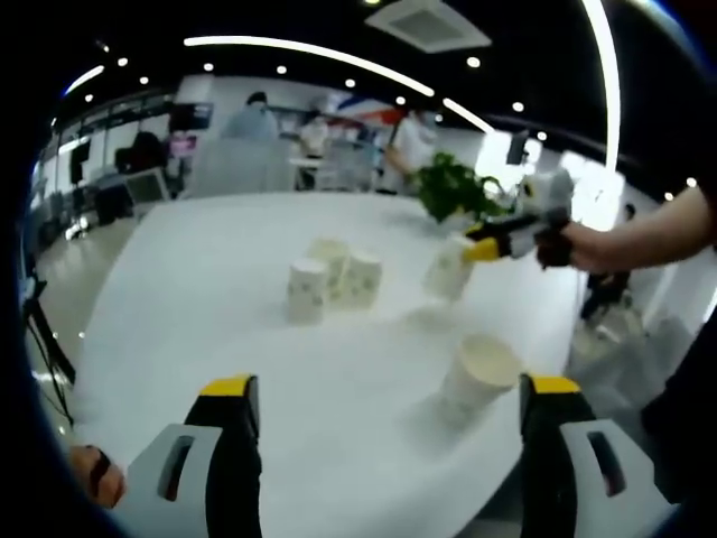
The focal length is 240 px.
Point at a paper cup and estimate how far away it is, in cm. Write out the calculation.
Pixel: (446, 279)
Edges: (438, 296), (465, 238)
Size in pixels = √((465 − 438)² + (296 − 238)²) = 64 px
Actual size ≈ 9.1 cm
Depth = focal length × actual size ÷ size in pixels = 240 × 9.1 ÷ 64 = 34.1 cm
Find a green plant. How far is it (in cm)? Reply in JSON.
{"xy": [449, 187], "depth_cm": 73.1}
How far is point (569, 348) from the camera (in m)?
0.39
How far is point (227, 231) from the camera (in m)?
0.54
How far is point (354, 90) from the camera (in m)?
4.16
